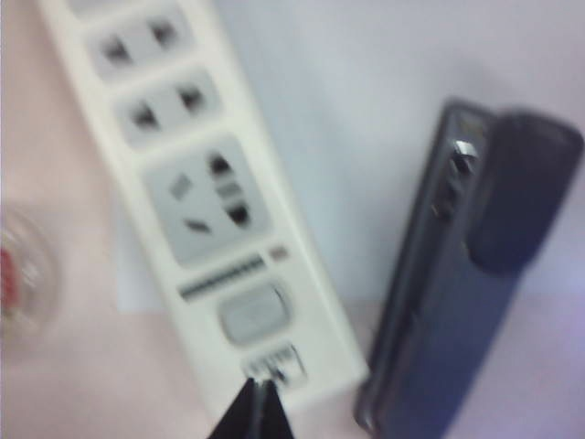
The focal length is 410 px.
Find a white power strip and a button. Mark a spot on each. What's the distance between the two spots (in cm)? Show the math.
White power strip: pixel (163, 93), depth ≈ 13.8 cm
Button: pixel (252, 315), depth ≈ 13.6 cm
Gap in the image plane ≈ 7.9 cm
Depth gap = 13.8 − 13.6 = 0.2 cm
Straight-line distance = √(gap in the image plane² + depth gap²) = √(7.9² + 0.2²) = 7.9 cm
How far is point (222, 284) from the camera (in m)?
0.136
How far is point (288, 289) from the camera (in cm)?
13.7
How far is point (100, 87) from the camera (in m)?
0.138
